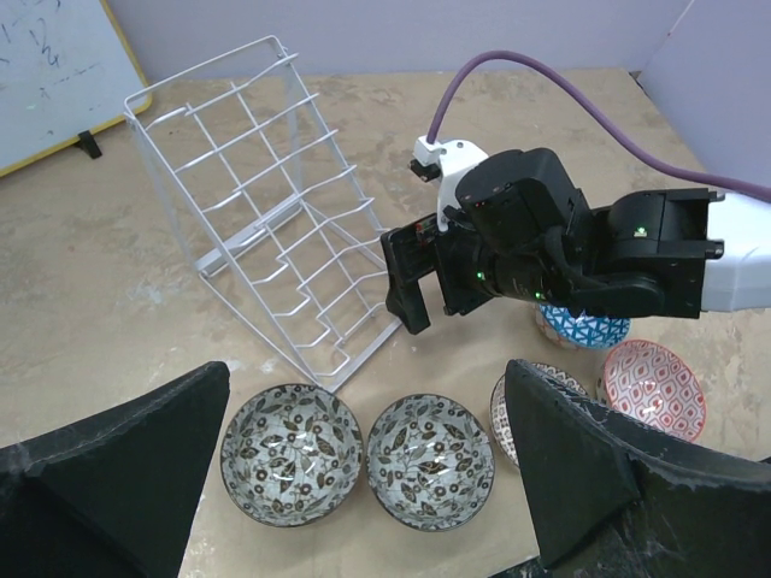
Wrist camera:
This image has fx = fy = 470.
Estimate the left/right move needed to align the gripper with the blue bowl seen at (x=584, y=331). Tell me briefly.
Looks like 221 millimetres to the right.
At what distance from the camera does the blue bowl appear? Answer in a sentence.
I'd say 511 millimetres.
